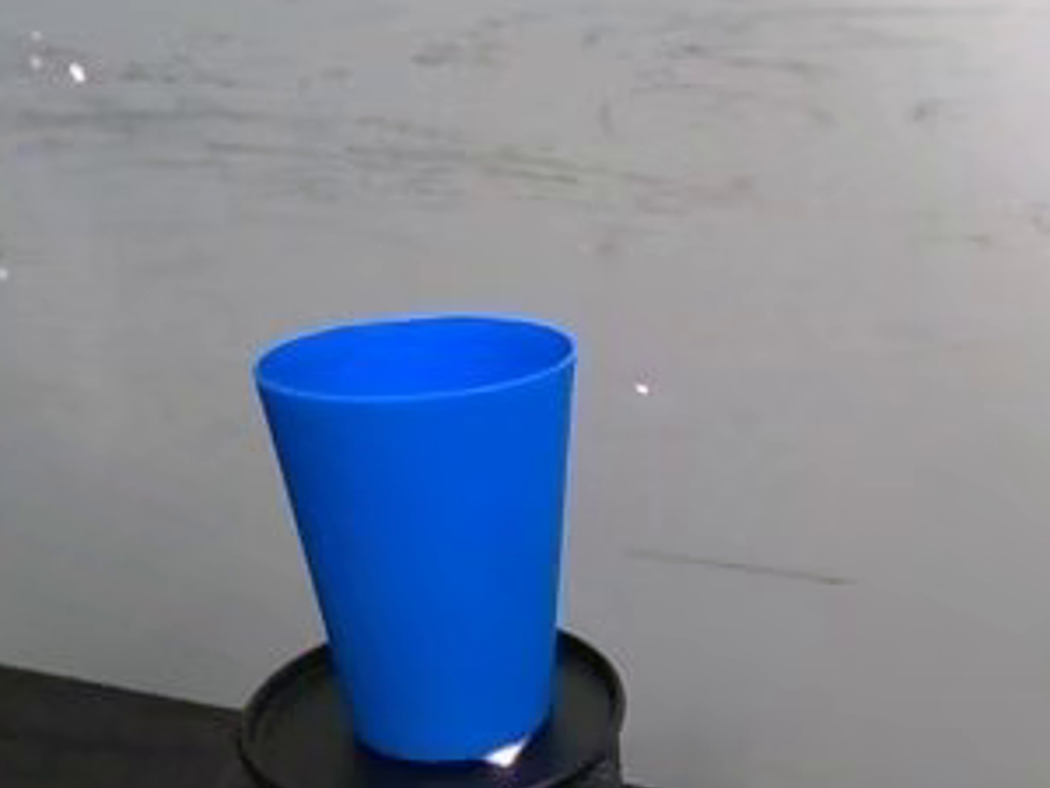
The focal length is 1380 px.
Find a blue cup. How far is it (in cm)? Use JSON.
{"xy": [421, 432], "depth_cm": 24.8}
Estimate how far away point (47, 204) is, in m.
0.77
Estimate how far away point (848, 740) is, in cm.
73.5
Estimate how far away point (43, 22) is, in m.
0.72
